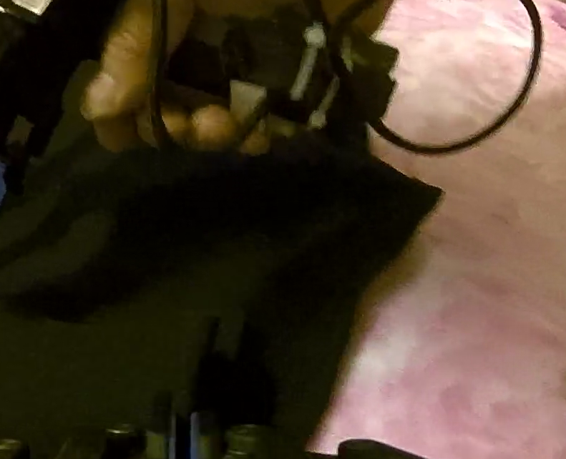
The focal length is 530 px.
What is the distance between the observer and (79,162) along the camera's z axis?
30.1 centimetres

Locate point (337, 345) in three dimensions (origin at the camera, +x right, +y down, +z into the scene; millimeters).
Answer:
(23, 47, 218)

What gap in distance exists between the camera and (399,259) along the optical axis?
0.818 feet

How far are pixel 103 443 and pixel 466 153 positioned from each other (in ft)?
0.872

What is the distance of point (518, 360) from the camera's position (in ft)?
0.683

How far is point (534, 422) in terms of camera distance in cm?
18.8

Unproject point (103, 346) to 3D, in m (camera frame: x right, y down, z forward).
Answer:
(-0.076, 0.049, 0.215)

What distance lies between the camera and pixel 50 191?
0.289 metres

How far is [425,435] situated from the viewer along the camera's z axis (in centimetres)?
19.0

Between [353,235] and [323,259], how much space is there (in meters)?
0.020

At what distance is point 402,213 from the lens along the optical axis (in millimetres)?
264

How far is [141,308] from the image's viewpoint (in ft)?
0.761

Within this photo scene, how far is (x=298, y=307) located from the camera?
23.1 centimetres

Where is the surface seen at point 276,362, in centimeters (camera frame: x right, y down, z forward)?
(-0.2, 5.4, 21.3)

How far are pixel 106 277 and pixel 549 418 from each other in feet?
0.688
